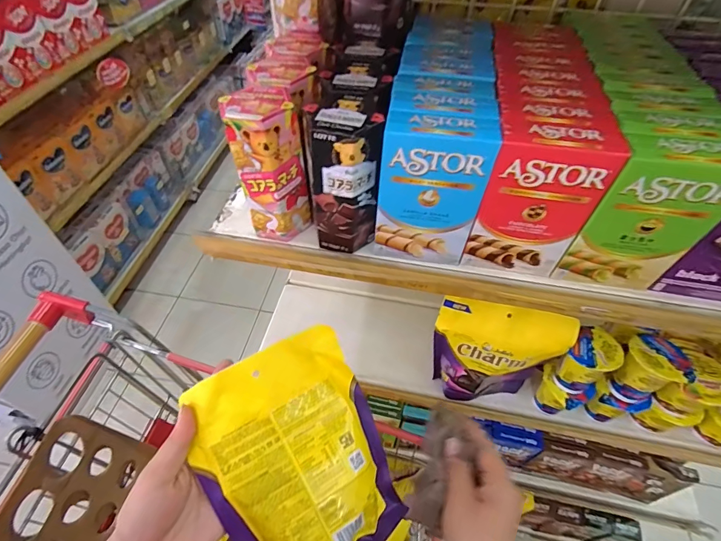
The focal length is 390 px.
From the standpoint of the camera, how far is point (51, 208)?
1272 mm

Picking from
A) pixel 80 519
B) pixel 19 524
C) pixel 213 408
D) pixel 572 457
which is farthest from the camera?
pixel 572 457

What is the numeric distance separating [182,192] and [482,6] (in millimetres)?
1837

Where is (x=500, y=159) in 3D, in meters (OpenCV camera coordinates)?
(0.105, -0.083, 0.299)

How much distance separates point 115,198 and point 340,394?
1.688 metres

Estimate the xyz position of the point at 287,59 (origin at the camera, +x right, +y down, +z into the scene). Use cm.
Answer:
(-7.2, -20.3, 37.8)

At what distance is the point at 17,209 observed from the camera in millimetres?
1034

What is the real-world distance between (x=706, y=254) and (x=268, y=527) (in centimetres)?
42.7

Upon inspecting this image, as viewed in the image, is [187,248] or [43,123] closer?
[43,123]

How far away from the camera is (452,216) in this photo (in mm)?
347

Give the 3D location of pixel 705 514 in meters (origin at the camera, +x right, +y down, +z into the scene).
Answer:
(1.153, 0.818, 1.324)

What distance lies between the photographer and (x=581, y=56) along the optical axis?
0.381 m

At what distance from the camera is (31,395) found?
119.5 centimetres

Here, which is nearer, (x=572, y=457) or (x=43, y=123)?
(x=572, y=457)

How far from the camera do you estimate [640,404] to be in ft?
1.730

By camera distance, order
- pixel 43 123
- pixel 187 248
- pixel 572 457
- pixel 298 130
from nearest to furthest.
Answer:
pixel 298 130, pixel 572 457, pixel 43 123, pixel 187 248

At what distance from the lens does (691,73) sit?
0.360 m

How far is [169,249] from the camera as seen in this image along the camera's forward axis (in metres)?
1.922

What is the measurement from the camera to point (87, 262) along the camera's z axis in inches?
56.65

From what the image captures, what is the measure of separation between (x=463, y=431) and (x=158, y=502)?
0.283 metres

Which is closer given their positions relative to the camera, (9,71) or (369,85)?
(369,85)

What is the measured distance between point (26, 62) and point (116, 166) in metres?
0.455

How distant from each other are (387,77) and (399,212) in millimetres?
123
